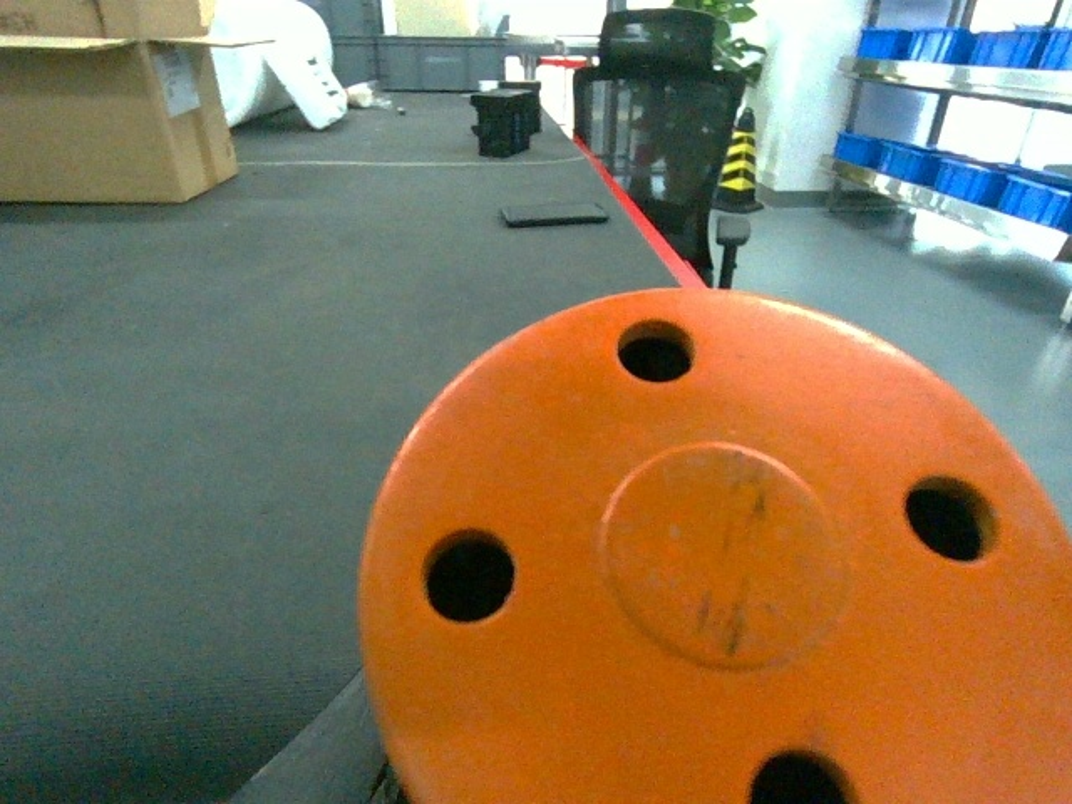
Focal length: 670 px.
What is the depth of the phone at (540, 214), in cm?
111.7
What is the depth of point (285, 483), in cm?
47.9
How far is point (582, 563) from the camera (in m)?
0.07
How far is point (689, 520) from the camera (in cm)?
6.9
